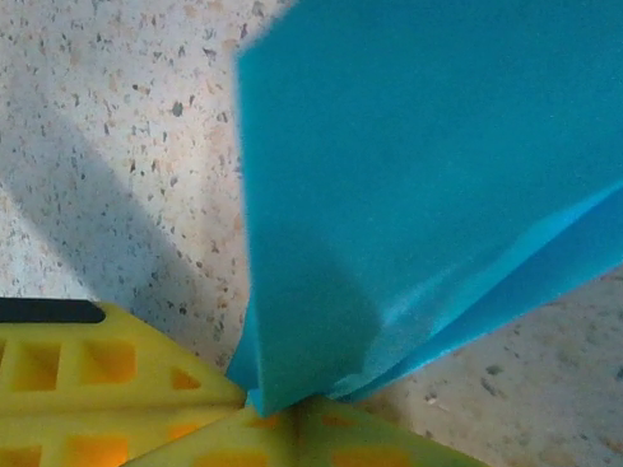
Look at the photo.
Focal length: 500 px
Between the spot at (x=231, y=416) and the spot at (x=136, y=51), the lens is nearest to the spot at (x=231, y=416).
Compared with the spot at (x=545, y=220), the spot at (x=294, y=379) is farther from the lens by 2.6 centimeters.
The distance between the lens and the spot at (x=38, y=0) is 14.4 centimeters.
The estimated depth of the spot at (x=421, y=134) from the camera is 7.1 centimeters.
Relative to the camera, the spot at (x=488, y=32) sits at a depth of 6.3 centimeters.
